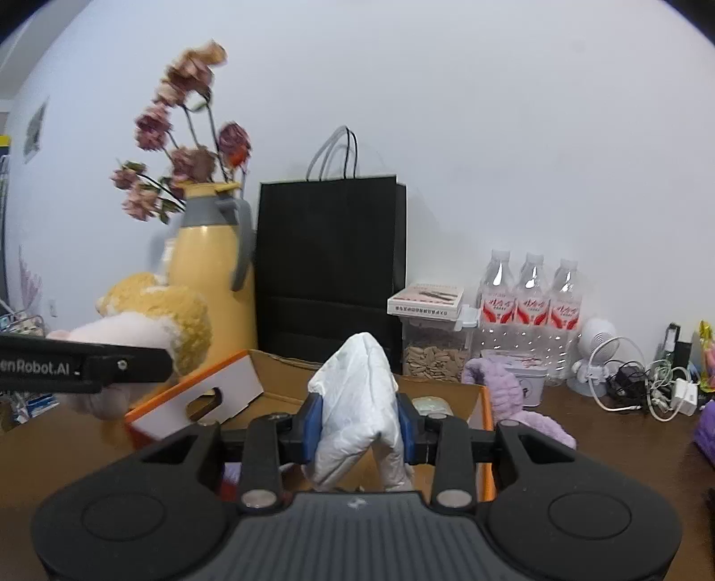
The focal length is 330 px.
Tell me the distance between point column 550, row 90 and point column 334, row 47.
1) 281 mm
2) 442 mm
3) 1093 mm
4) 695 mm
2
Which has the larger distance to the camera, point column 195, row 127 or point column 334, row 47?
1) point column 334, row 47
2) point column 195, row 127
2
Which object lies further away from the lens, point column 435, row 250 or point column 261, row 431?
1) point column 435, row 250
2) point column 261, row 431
1
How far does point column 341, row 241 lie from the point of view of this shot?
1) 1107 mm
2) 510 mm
2
